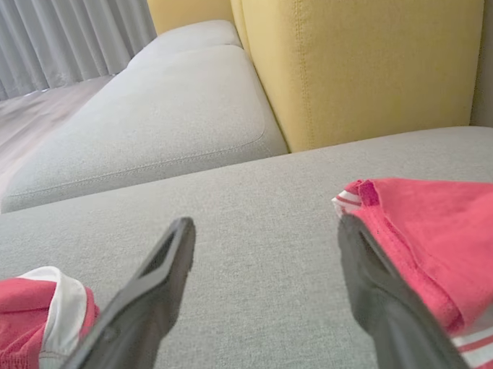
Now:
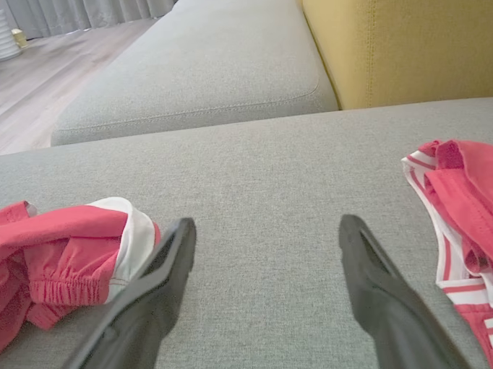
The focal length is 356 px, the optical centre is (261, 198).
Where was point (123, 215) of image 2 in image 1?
[52, 285]
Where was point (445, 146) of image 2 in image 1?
[365, 185]
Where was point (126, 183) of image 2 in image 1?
[70, 248]
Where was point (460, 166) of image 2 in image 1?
[377, 203]
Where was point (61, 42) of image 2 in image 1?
[18, 104]
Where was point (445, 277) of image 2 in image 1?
hidden
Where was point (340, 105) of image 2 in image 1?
[288, 148]
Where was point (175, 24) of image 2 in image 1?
[127, 82]
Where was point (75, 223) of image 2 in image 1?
[2, 298]
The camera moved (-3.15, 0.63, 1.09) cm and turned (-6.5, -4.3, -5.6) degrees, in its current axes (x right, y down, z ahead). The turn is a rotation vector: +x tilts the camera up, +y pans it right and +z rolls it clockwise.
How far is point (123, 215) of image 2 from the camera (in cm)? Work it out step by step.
Match in image 1: (52, 285)
Lens distortion: small
Corrected for the turn = (52, 285) rotated by (6.5, 4.3, 5.6) degrees = (85, 222)
Parallax in x = 85 - 123 = -38 px
Pixels from centre = 85 - 261 = -176 px
Depth = (focal length * move right - pixels from centre * move ahead) / parallax = (356 * (-3.15) - (-176) * 1.09) / (-38) = (-1121.4 - (-191.84)) / (-38) = -929.56 / (-38) = 24.5 cm
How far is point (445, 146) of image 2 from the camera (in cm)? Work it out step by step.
Match in image 1: (365, 185)
Lens distortion: small
Corrected for the turn = (365, 185) rotated by (6.5, 4.3, 5.6) degrees = (399, 155)
Parallax in x = 399 - 445 = -46 px
Pixels from centre = 399 - 261 = 138 px
Depth = (focal length * move right - pixels from centre * move ahead) / parallax = (356 * (-3.15) - 138 * 1.09) / (-46) = (-1121.4 - 150.42) / (-46) = -1271.82 / (-46) = 27.6 cm
